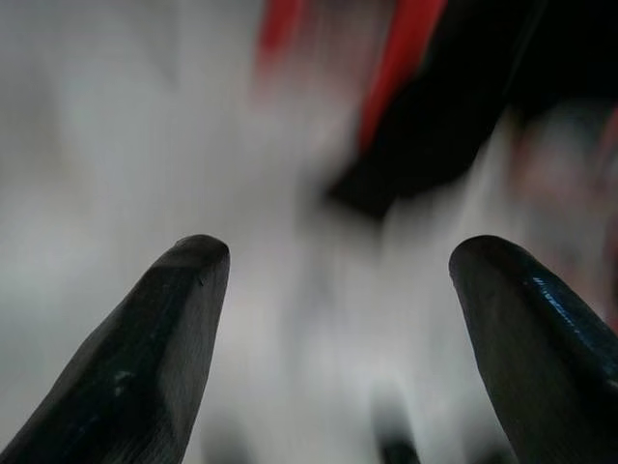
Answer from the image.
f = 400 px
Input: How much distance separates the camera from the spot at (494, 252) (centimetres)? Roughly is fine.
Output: Around 9 cm.
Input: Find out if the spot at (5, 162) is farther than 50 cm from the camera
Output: Yes.
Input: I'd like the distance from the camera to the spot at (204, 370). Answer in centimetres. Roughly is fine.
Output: Around 8 cm.
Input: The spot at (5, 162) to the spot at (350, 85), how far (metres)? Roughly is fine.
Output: Around 0.67 m.
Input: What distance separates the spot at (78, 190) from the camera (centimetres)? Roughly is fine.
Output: Around 70 cm.
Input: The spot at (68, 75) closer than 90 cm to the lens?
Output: Yes.
